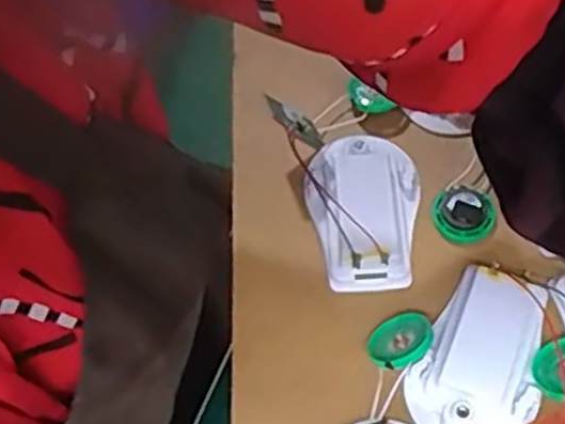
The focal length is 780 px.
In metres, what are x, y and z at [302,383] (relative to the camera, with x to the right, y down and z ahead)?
(0.009, 0.073, 0.331)

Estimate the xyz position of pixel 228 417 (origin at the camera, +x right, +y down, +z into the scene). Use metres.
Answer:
(-0.022, 0.084, 0.324)

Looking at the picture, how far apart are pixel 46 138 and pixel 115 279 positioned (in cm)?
5.3

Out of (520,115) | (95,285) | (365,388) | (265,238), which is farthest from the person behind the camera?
(265,238)

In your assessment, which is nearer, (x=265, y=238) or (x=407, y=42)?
(x=407, y=42)

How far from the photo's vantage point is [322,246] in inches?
14.12

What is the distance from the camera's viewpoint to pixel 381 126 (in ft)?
1.264

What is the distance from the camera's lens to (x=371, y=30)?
0.673 ft

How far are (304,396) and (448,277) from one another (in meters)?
0.082

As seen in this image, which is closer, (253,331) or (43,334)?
(43,334)

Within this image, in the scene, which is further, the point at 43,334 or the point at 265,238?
the point at 265,238

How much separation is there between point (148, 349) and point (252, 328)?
0.086 metres

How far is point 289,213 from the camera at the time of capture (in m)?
0.368

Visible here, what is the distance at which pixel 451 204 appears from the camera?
1.170 feet

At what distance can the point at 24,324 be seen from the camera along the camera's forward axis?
26.6 cm

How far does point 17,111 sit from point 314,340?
16.9cm

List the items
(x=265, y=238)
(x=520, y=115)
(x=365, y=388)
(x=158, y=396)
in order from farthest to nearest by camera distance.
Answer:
(x=265, y=238)
(x=365, y=388)
(x=158, y=396)
(x=520, y=115)

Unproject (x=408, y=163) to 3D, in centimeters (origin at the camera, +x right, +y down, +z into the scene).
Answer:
(6.0, -2.3, 37.1)

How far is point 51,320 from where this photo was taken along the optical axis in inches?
10.60

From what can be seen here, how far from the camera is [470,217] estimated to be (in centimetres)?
35.0

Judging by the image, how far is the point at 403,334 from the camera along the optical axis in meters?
0.323

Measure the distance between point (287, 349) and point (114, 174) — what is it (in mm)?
120

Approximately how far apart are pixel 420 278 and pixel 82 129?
0.171m
